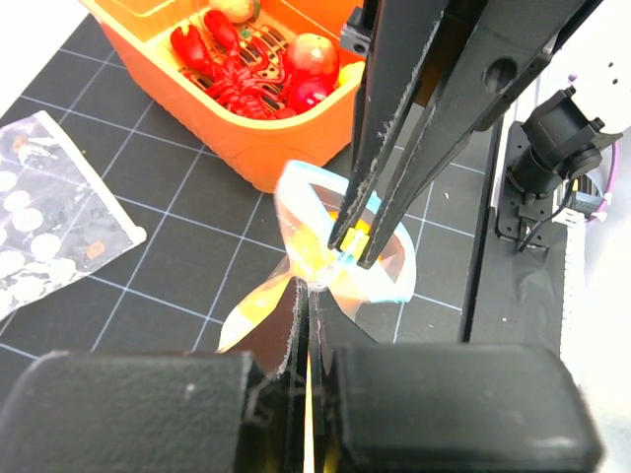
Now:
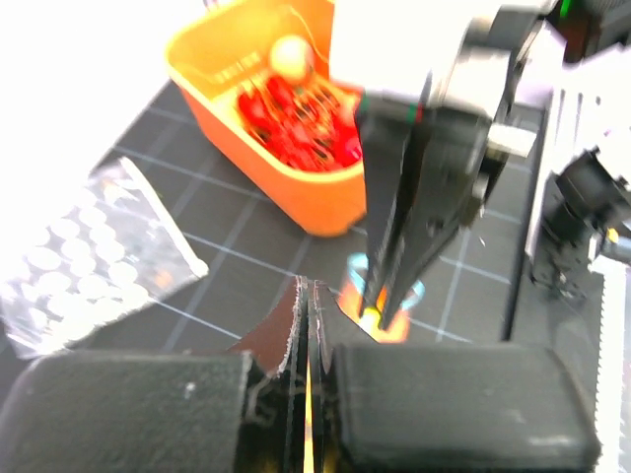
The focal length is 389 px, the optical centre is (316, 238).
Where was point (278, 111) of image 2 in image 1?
[220, 53]
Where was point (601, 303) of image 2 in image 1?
[565, 254]
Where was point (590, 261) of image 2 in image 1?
[553, 212]
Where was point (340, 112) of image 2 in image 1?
[290, 54]
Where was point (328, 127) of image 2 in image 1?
[278, 70]
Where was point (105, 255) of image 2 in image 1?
[20, 225]
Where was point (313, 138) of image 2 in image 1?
[260, 83]
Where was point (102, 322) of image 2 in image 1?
[20, 303]
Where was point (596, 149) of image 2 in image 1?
[572, 89]
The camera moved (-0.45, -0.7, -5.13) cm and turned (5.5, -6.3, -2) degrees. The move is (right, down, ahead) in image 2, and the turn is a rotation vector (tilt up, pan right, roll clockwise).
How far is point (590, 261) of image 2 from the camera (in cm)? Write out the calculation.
In image 1: (553, 212)
Lens distortion: small
Without the rotation = (553, 212) rotated by (-5.5, 6.3, 2) degrees = (616, 259)
Parallax in x = 616 − 590 = 26 px
Pixels from centre = 616 − 316 = 300 px
Depth = (focal length × move right − pixels from centre × move ahead) ÷ parallax = (389 × (-0.45) − 300 × (-5.13)) ÷ 26 = (-175.05 − (-1539)) ÷ 26 = 1363.95 ÷ 26 = 52.5 cm
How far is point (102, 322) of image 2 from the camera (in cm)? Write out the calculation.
In image 1: (20, 303)
Lens distortion: small
Without the rotation = (20, 303) rotated by (-5.5, 6.3, 2) degrees = (75, 327)
Parallax in x = 75 − 102 = -27 px
Pixels from centre = 75 − 316 = -241 px
Depth = (focal length × move right − pixels from centre × move ahead) ÷ parallax = (389 × (-0.45) − (-241) × (-5.13)) ÷ (-27) = (-175.05 − 1236.33) ÷ (-27) = -1411.38 ÷ (-27) = 52.3 cm
